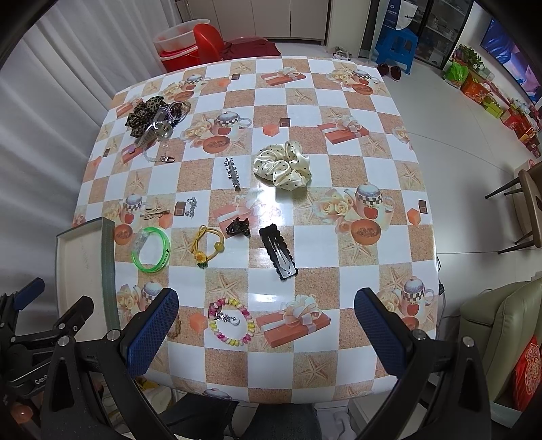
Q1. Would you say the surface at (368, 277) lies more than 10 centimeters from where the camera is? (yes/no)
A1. Yes

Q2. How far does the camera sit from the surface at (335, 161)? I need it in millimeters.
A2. 331 millimeters

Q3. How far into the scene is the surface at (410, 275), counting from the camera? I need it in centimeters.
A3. 27.4 centimeters

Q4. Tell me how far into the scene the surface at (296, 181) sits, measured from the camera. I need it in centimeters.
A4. 28.4 centimeters

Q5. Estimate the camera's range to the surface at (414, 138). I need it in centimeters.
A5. 100.4 centimeters

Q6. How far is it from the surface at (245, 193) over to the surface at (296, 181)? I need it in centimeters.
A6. 8.9 centimeters

